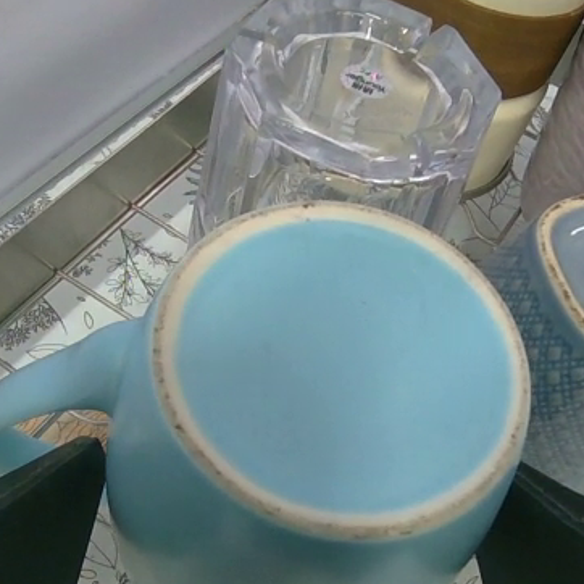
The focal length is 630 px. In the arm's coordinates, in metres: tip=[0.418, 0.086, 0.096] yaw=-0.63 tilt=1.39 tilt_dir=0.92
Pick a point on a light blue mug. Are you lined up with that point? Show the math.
Light blue mug: pixel (313, 397)
Spot straight below the gripper: (275, 459)
Offset right in the image ≈ -0.001 m
Offset up in the image ≈ -0.013 m (as if seen from straight overhead; perspective puts the point's pixel above the landing spot)
Image right, in the arm's axes = (cos(yaw), sin(yaw)) = (cos(-0.63), sin(-0.63)) = (0.808, -0.589)
Image up, in the arm's axes = (-sin(yaw), cos(yaw)) = (0.589, 0.808)
Move = offset right * image right + offset up * image up = -0.001 * (0.808, -0.589) + (-0.013) * (0.589, 0.808) = (-0.008, -0.010) m
Goal = tip + move = (0.418, 0.086) + (-0.008, -0.010) = (0.410, 0.076) m
Distance to move = sqrt((-0.008)^2 + (-0.010)^2) = 0.013 m
Lined up (within 0.02 m)? 0.013 < 0.02, so yes
